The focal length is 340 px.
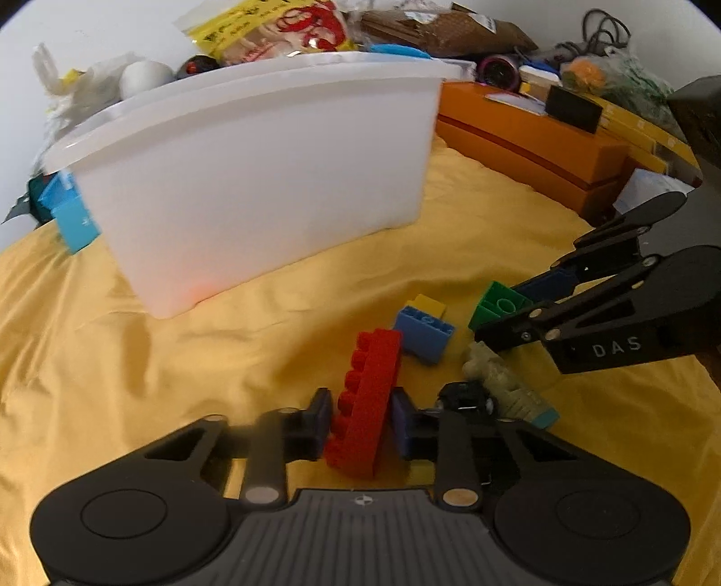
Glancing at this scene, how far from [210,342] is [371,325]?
3.80 inches

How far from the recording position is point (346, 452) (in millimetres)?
123

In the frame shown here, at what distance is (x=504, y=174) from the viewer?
1.152ft

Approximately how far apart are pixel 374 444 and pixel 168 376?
0.12 meters

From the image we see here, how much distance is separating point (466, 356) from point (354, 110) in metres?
0.16

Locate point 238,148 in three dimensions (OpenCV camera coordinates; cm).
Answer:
(-6.4, -9.1, 15.5)

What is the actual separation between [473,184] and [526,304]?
197mm

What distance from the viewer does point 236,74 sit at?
9.31 inches

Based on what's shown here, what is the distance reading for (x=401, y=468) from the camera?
0.458ft

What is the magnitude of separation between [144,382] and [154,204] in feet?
0.32

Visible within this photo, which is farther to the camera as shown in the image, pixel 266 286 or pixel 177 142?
pixel 266 286

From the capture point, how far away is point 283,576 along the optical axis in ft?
0.13

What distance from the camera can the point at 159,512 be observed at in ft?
0.16

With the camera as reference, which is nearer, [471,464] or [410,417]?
[471,464]

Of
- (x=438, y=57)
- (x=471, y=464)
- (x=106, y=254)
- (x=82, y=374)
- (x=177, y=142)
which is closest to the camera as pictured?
(x=471, y=464)

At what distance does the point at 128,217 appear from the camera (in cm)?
14.5

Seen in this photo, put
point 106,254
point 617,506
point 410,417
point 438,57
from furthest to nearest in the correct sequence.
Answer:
point 438,57, point 106,254, point 410,417, point 617,506

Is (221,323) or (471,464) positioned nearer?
(471,464)

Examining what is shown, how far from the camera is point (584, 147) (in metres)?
0.25

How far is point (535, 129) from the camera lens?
28.7 centimetres

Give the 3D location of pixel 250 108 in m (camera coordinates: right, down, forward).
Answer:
(-0.054, -0.106, 0.139)

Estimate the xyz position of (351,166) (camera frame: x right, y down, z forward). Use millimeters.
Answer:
(-5, -100, 204)

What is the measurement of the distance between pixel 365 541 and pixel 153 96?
33.8 cm
